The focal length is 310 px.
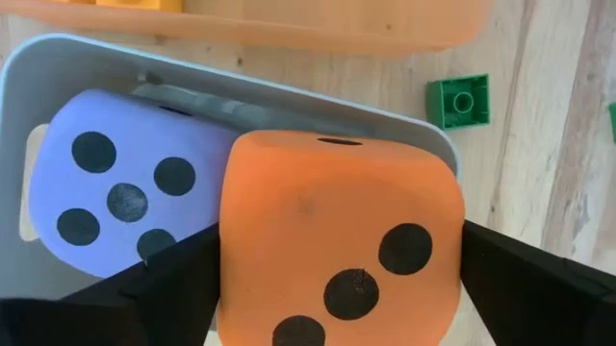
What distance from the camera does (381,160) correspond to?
0.092m

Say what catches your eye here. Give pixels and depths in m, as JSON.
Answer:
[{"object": "orange die", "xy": [337, 241], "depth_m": 0.088}]

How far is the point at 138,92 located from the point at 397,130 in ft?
0.512

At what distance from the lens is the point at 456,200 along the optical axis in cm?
9.4

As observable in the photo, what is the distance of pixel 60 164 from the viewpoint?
0.120 meters

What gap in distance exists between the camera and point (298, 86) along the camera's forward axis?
203 mm

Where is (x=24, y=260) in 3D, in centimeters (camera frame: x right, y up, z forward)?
(-13.2, -3.9, 14.3)

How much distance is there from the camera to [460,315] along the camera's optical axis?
246mm

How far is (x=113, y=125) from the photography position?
0.118 m

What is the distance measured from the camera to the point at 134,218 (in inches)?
4.96

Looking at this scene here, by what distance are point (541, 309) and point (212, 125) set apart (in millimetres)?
124

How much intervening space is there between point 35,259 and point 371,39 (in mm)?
216

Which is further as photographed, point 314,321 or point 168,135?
point 168,135

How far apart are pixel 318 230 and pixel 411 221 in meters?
0.027

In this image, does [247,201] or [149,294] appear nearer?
[149,294]

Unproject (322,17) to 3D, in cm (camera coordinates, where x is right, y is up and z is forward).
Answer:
(0.8, 10.0, 19.5)

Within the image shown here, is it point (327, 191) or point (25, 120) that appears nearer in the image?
point (327, 191)

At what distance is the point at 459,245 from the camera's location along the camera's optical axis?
0.308 feet
